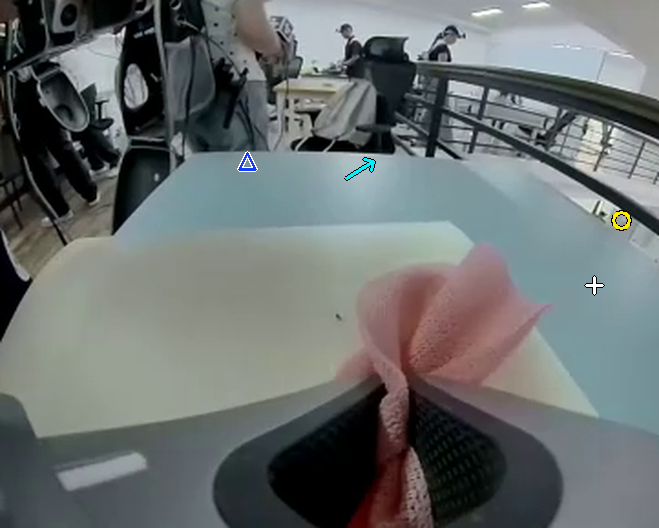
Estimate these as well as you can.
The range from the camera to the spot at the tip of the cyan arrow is 21.0 inches.
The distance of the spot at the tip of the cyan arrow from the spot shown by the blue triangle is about 9.8 inches.
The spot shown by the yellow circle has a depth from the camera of 188.7 inches.
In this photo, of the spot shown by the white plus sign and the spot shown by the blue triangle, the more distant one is the spot shown by the blue triangle.
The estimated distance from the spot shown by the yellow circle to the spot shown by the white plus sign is 345.9 inches.
